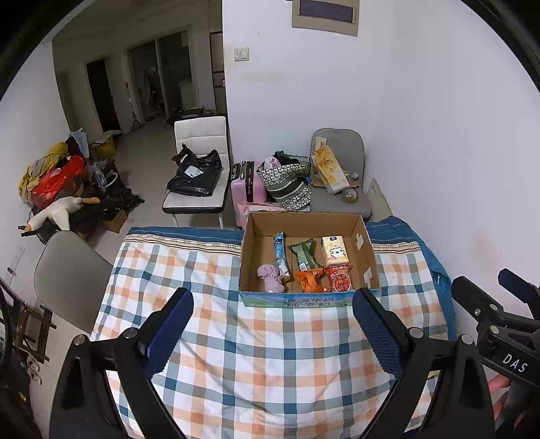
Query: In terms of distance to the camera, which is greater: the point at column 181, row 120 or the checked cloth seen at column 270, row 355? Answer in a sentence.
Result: Ranking the point at column 181, row 120 and the checked cloth seen at column 270, row 355 by depth, the farther comes out as the point at column 181, row 120.
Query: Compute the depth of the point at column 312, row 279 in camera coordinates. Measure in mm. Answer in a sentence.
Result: The point at column 312, row 279 appears at a camera distance of 537mm.
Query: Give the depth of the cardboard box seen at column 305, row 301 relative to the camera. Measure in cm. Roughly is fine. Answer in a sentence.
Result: The distance from the camera to the cardboard box seen at column 305, row 301 is 46cm.
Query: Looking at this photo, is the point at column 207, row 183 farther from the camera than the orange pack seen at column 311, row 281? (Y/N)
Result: Y
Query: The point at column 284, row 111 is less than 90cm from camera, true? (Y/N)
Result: N
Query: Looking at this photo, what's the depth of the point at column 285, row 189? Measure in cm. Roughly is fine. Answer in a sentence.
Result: Looking through the camera, the point at column 285, row 189 is about 125cm away.
